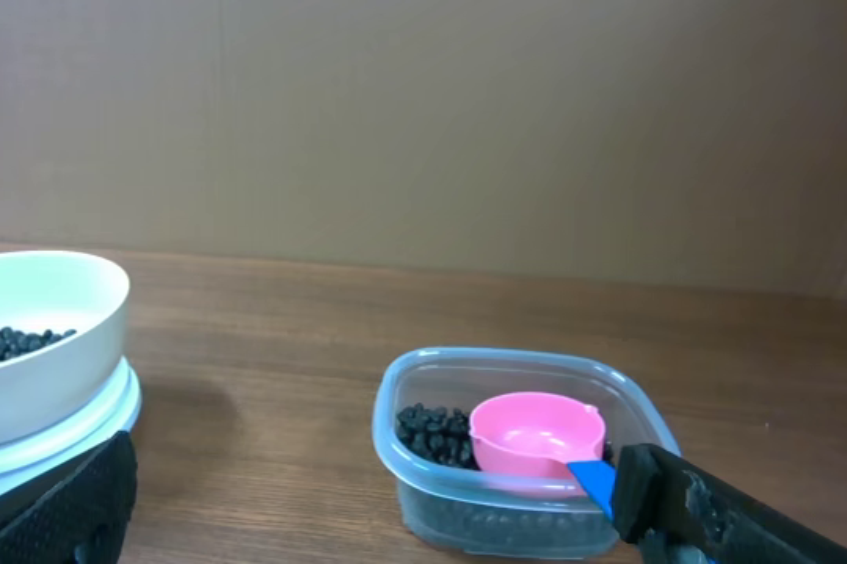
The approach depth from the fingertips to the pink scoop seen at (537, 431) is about 17.5 centimeters.
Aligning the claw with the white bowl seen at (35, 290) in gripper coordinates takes 26.5 centimeters to the left and 9.4 centimeters down.
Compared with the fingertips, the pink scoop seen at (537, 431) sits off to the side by 9.3 centimeters to the right.
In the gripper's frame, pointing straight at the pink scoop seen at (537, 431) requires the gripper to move down.
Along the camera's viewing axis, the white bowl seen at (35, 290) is 38.1 centimeters out.
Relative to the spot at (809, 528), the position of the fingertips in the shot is higher.
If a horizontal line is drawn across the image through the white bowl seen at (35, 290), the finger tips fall below it.
